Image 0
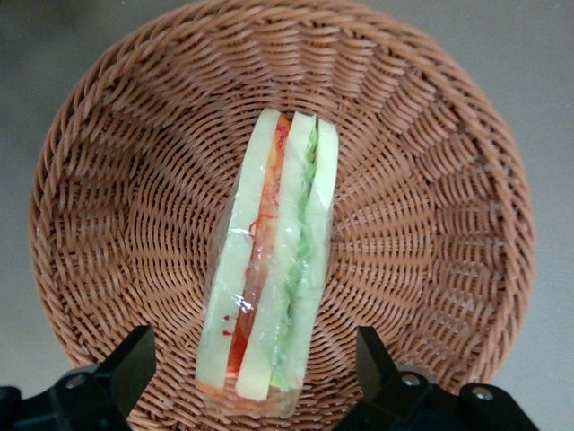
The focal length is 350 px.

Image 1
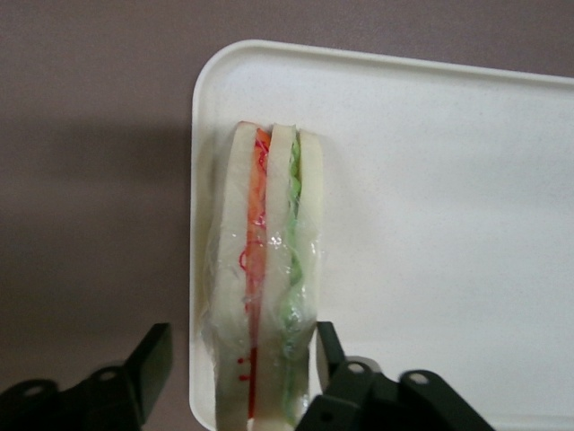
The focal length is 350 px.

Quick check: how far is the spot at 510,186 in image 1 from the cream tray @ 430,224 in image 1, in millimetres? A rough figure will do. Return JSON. {"answer_mm": 56}
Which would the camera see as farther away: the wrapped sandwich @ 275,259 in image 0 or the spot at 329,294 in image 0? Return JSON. {"answer": "spot at 329,294 in image 0"}
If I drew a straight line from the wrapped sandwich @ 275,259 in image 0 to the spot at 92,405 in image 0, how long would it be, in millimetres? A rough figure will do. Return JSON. {"answer_mm": 84}
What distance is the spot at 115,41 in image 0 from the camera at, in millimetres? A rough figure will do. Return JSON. {"answer_mm": 239}
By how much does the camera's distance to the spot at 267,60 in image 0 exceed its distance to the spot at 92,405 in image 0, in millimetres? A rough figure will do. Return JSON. {"answer_mm": 113}
